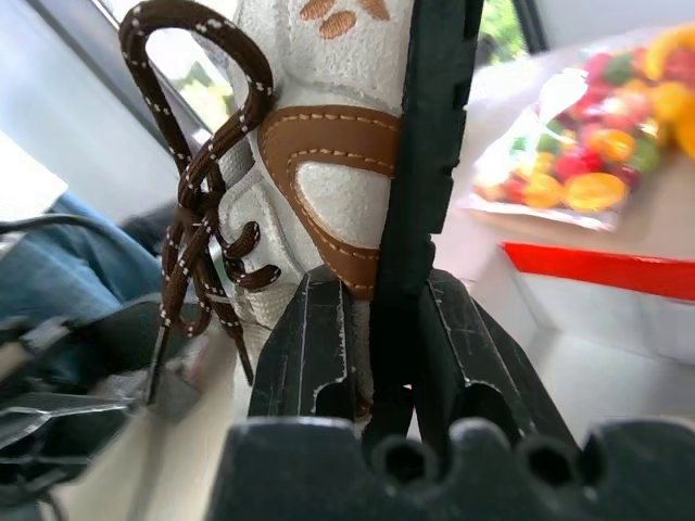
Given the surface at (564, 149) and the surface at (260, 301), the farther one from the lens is the surface at (564, 149).
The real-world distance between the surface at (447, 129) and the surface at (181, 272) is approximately 7.3 centimeters.
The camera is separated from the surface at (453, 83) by 6.8 centimeters.
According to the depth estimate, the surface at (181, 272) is 10.8 centimeters from the camera.
